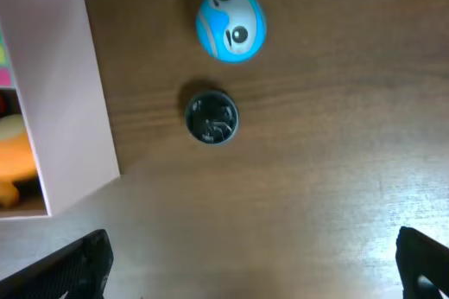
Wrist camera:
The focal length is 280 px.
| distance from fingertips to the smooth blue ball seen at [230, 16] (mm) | 177 |
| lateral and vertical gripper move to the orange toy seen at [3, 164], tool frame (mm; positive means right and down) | [-212, 47] |
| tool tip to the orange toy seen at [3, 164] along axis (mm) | 138 |
